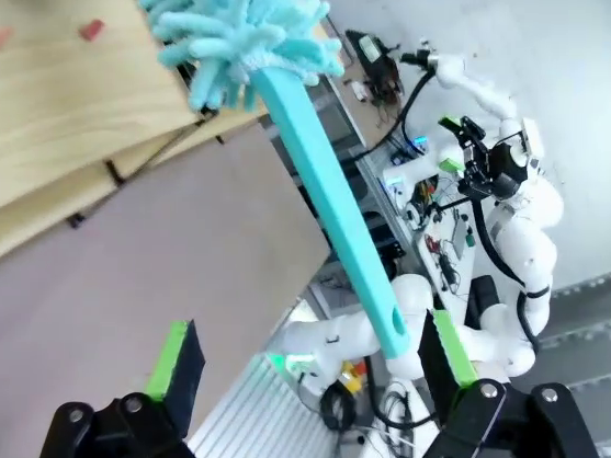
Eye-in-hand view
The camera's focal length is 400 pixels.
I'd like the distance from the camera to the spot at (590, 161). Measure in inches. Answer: Somewhere near 112in.
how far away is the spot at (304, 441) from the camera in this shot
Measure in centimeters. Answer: Around 98cm.
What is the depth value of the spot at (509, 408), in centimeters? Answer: About 9cm from the camera.
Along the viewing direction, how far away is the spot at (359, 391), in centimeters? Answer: The camera is 119cm from the spot at (359, 391).
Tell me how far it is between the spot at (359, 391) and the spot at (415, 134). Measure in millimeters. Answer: roughly 2289mm
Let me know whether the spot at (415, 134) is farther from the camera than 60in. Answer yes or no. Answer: Yes
